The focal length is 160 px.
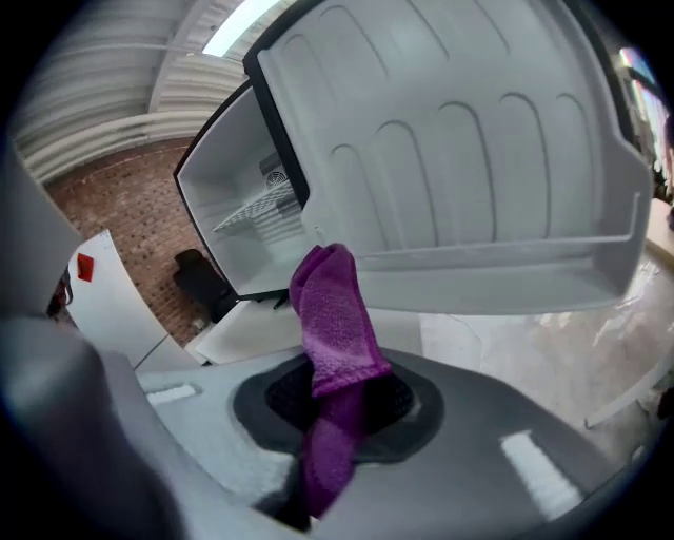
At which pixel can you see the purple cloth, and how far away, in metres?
(331,307), 0.085 metres

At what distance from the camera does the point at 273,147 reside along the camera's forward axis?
37.1 cm

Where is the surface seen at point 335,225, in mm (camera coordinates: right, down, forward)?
(-7, -52, 192)

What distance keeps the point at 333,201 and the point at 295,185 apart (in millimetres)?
59

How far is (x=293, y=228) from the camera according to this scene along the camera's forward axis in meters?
0.527

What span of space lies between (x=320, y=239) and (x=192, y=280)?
1.597m

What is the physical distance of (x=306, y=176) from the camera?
17.2 cm

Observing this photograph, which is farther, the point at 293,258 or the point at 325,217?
the point at 293,258

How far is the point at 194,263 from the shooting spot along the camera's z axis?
118.2 centimetres

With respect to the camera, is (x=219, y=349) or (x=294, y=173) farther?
(x=219, y=349)

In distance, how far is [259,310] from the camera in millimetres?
416

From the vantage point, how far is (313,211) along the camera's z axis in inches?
6.70

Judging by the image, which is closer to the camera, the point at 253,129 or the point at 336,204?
the point at 336,204

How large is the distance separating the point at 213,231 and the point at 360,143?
0.479 metres

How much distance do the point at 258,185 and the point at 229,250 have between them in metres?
0.229

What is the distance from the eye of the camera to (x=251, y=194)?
0.479 metres

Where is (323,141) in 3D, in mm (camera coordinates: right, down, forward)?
(-20, -144, 154)

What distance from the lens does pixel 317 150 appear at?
0.162m
